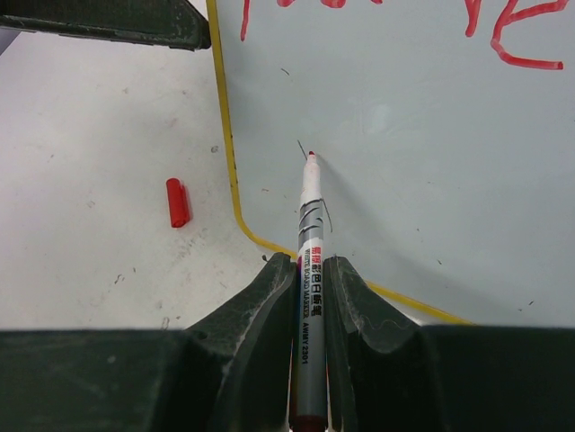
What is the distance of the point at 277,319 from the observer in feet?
0.280

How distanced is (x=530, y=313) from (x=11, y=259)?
16.49 inches

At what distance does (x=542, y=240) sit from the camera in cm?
15.5

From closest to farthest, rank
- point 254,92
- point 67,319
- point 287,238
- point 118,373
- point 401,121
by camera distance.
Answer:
1. point 118,373
2. point 401,121
3. point 254,92
4. point 287,238
5. point 67,319

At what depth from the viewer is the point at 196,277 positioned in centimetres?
29.9

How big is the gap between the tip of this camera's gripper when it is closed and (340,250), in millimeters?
80

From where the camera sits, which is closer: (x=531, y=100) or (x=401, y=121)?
(x=531, y=100)

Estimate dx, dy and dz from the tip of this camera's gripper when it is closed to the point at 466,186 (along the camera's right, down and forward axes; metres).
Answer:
(0.069, -0.031, 0.014)

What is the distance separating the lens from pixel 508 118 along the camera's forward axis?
140 mm

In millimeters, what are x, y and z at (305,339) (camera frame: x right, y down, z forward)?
(5, 35, 110)

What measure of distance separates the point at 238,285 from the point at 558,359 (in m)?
0.264

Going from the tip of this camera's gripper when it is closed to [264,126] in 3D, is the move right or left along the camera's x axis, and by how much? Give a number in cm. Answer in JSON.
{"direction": "left", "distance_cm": 2.1}

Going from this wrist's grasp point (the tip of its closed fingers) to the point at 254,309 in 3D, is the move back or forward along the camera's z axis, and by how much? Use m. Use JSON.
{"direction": "back", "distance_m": 0.059}

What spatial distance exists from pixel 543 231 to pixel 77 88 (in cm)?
45.1

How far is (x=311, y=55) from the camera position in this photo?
0.569 feet

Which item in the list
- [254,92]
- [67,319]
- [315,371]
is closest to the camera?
[315,371]

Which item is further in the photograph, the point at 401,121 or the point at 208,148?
the point at 208,148

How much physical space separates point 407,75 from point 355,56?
24 mm

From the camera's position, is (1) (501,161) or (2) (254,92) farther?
(2) (254,92)

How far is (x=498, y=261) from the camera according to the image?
17.2cm

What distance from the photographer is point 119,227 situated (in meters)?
0.342

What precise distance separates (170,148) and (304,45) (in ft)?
0.694

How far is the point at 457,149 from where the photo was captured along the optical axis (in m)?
0.157

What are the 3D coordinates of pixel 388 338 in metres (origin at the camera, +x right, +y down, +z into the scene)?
(0.018, 0.022, 0.069)

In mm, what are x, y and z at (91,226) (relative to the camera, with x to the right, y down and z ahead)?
(-171, 9, 354)

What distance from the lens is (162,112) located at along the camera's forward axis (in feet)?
1.219

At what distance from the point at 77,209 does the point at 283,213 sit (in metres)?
0.228
